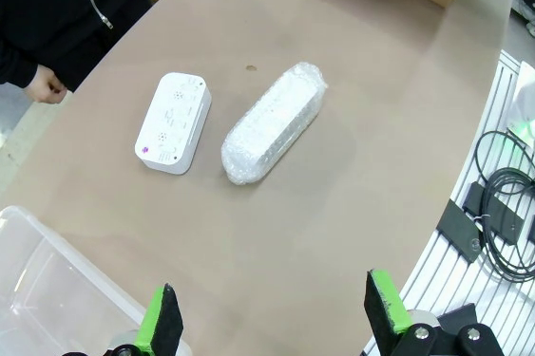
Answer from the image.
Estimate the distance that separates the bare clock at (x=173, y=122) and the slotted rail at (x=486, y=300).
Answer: 64.4 centimeters.
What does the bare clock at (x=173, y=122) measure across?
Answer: 8.0 centimeters.
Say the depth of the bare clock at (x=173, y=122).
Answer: 44.5 centimeters.
